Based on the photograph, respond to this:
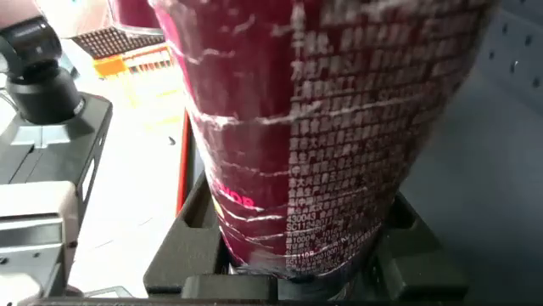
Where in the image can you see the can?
(321, 127)

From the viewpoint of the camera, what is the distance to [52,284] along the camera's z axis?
0.977ft

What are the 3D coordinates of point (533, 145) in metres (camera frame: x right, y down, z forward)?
(0.213, -0.005, 0.221)

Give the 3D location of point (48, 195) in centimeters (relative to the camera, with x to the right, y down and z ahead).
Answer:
(-28.1, 5.4, 34.7)

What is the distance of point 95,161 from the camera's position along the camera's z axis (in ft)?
1.39

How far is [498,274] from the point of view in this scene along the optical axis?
0.543ft

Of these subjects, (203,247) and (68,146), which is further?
(68,146)

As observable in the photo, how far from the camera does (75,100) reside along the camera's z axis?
1.433ft

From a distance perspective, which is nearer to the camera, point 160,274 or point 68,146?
point 160,274

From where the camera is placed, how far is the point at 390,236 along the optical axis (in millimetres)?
80

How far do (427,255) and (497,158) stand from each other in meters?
0.20

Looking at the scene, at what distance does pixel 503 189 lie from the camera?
201 mm

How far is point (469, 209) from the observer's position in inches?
7.68

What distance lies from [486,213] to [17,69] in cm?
52.0

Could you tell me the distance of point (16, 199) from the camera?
1.109 feet

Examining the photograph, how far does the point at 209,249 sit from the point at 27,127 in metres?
0.48

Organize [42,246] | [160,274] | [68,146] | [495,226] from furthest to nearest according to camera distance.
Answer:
[68,146]
[42,246]
[495,226]
[160,274]

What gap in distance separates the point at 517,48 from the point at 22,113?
0.60 meters
